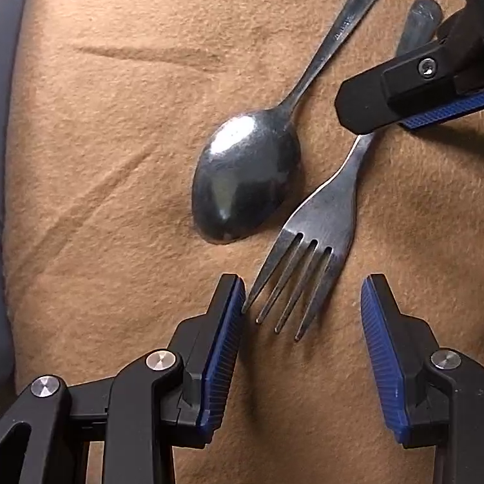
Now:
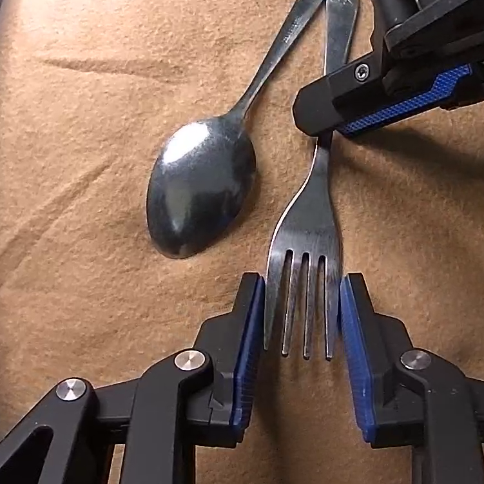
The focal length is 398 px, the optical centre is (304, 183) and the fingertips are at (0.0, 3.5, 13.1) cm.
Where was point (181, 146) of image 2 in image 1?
[228, 137]
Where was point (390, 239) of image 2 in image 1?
[421, 228]
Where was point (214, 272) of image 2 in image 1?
[253, 255]
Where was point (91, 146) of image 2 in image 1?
[131, 135]
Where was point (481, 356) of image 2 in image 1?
out of view
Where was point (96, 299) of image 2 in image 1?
[140, 284]
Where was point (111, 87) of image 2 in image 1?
[149, 75]
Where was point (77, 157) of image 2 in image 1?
[117, 146]
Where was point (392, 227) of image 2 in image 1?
[423, 217]
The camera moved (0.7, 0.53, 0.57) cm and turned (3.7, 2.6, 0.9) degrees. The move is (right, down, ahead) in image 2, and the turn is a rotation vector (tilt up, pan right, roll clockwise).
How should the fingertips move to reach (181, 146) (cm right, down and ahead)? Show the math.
In image 1: (228, 137)
Lens distortion: too large to triangulate
Depth by eye ≈ 13.3 cm
Right of the camera ≈ -4.3 cm
Down from the camera ≈ -1.3 cm
From the fingertips = (right, down, depth) − fingertips = (-4.3, -1.3, 13.3) − (0.0, 3.5, 13.1) = (-4.3, -4.8, 0.2) cm
Between the fingers? no
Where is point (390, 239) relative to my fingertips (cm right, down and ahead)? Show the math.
In image 1: (421, 228)
Lens distortion: too large to triangulate
Depth by eye ≈ 13.7 cm
Right of the camera ≈ 3.1 cm
Down from the camera ≈ 2.0 cm
From the fingertips = (right, down, depth) − fingertips = (3.1, 2.0, 13.7) − (0.0, 3.5, 13.1) = (3.1, -1.5, 0.6) cm
Between the fingers? maybe
